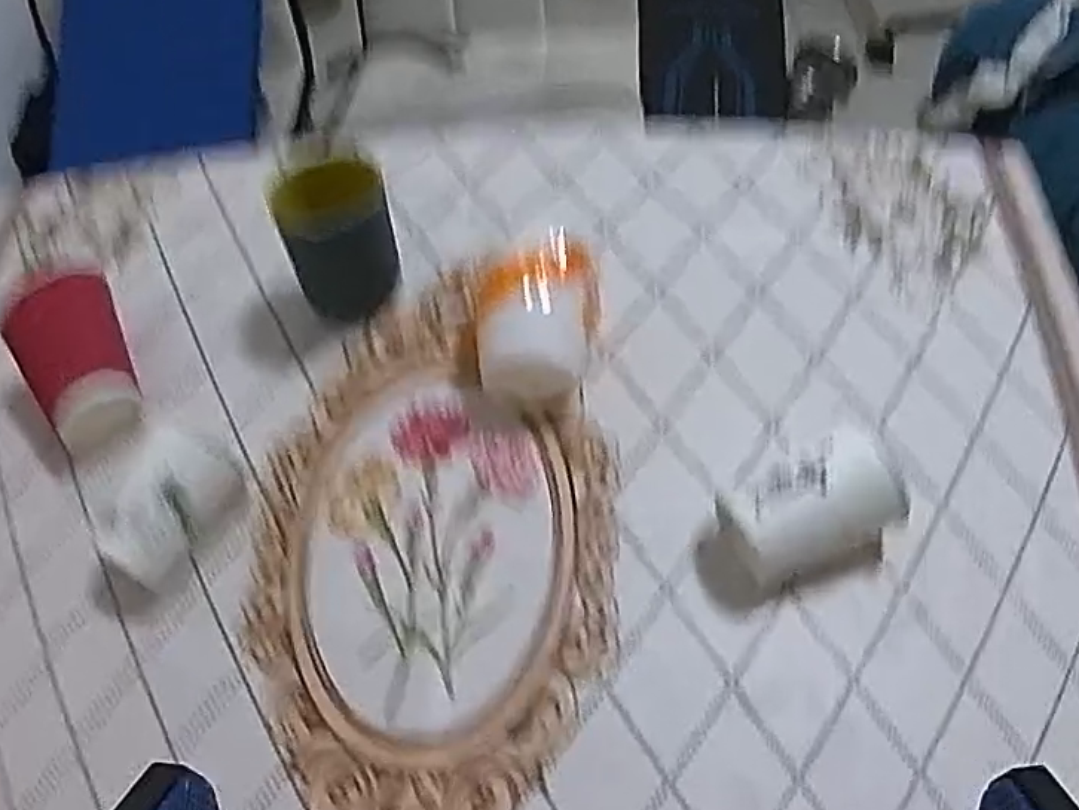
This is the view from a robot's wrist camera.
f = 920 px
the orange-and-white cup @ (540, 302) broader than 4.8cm Yes.
